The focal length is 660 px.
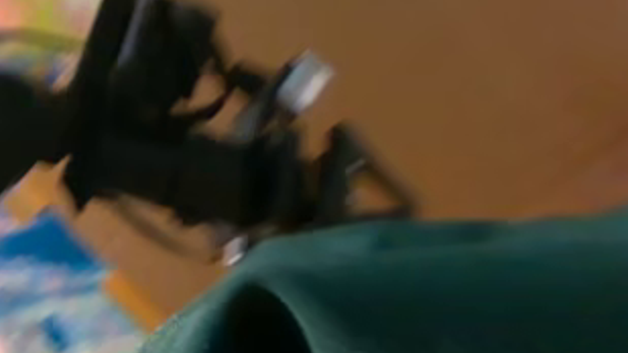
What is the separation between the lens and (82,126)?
370 mm

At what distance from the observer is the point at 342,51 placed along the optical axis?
0.942 m

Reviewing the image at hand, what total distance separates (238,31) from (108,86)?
590 millimetres

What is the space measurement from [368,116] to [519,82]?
196 millimetres

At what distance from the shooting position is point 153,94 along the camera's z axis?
0.381 m

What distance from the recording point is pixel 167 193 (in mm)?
391

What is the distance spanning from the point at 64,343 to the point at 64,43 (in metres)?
0.507

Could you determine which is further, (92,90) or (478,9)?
(478,9)

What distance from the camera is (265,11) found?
0.937m

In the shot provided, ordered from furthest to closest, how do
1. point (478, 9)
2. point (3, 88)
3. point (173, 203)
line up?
point (478, 9) > point (173, 203) > point (3, 88)

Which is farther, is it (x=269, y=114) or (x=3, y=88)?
(x=269, y=114)

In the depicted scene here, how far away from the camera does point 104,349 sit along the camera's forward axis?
1076mm

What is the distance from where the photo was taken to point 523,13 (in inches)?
36.29

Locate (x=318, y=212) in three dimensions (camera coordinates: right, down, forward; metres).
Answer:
(0.000, 0.021, 0.397)

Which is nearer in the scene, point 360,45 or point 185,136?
point 185,136

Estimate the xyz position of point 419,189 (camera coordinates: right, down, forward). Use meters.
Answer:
(0.141, 0.019, 0.977)

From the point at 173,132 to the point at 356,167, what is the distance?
11.3 cm

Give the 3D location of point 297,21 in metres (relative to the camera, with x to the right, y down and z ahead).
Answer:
(-0.027, -0.217, 0.937)

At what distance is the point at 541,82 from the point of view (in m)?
0.938

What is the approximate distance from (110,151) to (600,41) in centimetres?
74.0

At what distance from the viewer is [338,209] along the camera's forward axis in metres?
0.393

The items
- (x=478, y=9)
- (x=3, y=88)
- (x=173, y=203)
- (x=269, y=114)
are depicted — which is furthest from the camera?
(x=478, y=9)

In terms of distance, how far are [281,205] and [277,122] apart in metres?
0.072
